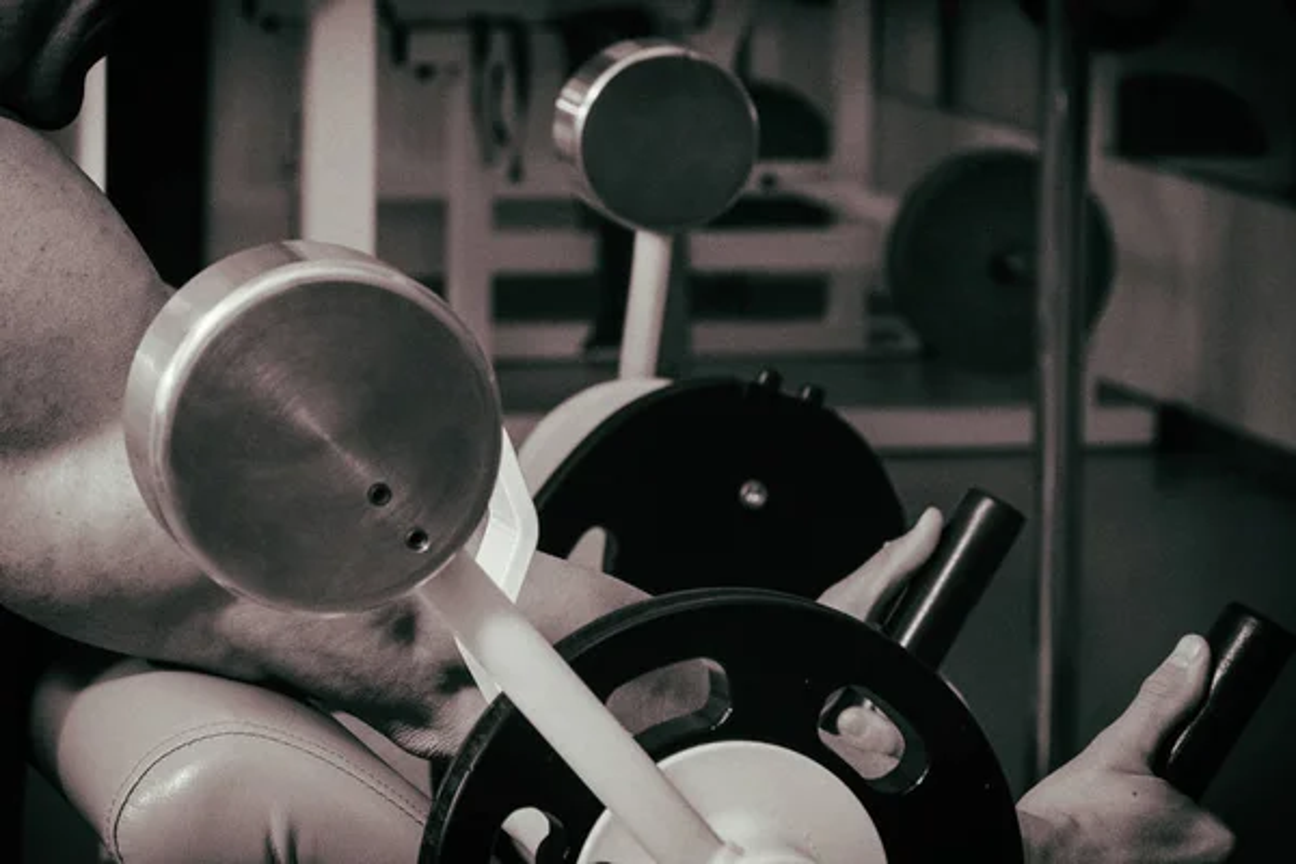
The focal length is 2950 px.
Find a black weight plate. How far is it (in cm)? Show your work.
Pixel: (705, 478)
Opposite edges: (541, 487), (899, 504)
Apparent size = sqrt((899 - 541)^2 + (504 - 487)^2) = 358 px
Physical size ≈ 25.0 cm
Depth = focal length * physical size / apparent size = 2950 * 25.0 / 358 = 206.0 cm
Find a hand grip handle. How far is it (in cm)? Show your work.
Pixel: (1225, 696)
Opposite edges: (1178, 789), (1266, 618)
Apparent size = sqrt((1266 - 1178)^2 + (789 - 618)^2) = 192 px
Physical size ≈ 10.7 cm
Depth = focal length * physical size / apparent size = 2950 * 10.7 / 192 = 164.4 cm
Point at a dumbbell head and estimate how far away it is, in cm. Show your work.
Pixel: (314, 428)
Opposite edges: (154, 320), (469, 536)
Apparent size = sqrt((469 - 154)^2 + (536 - 320)^2) = 382 px
Physical size ≈ 15.6 cm
Depth = focal length * physical size / apparent size = 2950 * 15.6 / 382 = 120.5 cm
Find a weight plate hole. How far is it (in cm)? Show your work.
Pixel: (672, 700)
Opposite edges: (612, 711), (726, 687)
Apparent size = sqrt((726 - 612)^2 + (711 - 687)^2) = 116 px
Physical size ≈ 6.0 cm
Depth = focal length * physical size / apparent size = 2950 * 6.0 / 116 = 152.6 cm
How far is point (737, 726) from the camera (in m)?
1.404
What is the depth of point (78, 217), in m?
1.435
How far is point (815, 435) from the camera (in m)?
2.079
